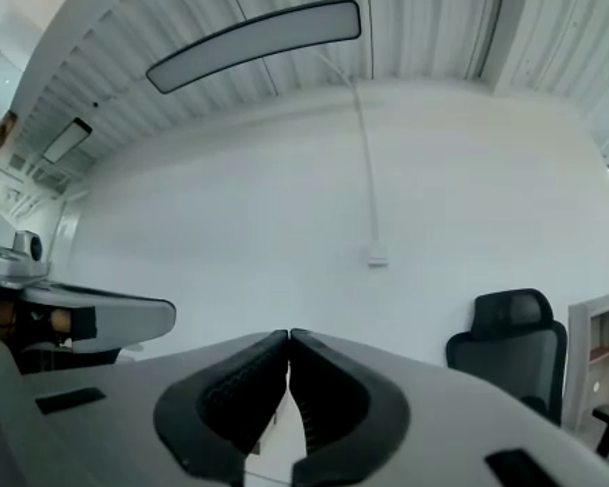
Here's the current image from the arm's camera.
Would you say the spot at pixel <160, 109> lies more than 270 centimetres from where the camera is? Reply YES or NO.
NO
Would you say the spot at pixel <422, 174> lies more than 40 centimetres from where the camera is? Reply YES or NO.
YES
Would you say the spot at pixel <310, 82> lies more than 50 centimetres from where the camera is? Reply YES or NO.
YES
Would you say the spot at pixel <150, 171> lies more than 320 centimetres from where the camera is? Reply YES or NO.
NO
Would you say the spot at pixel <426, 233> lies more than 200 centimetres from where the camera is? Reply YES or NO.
NO
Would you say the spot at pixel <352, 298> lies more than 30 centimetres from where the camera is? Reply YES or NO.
YES
